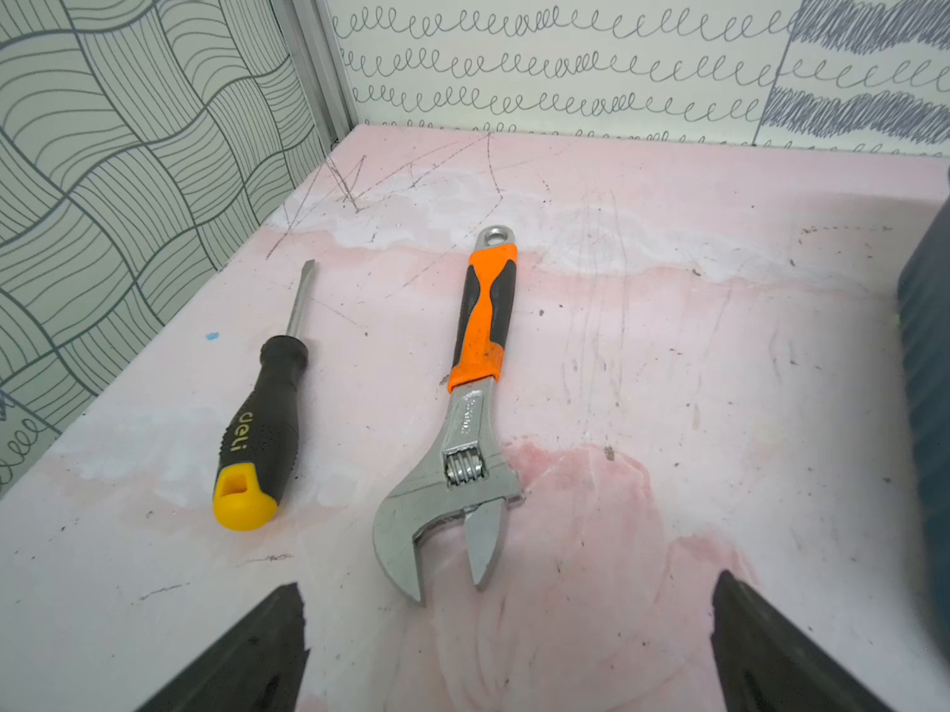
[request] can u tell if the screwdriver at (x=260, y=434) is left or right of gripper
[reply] From the hand's current position, the screwdriver at (x=260, y=434) is to the left.
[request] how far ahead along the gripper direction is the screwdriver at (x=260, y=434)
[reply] Moving straight along its axis, the tool tip reaches the level of the screwdriver at (x=260, y=434) after 7.6 cm.
